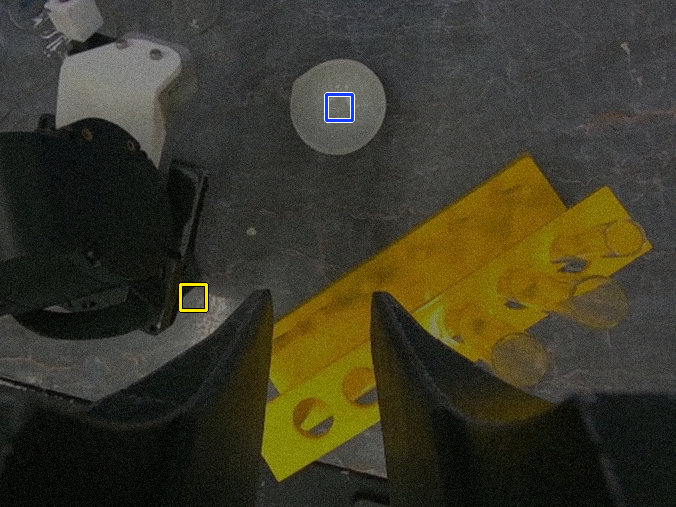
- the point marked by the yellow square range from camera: 380 mm
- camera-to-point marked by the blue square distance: 353 mm
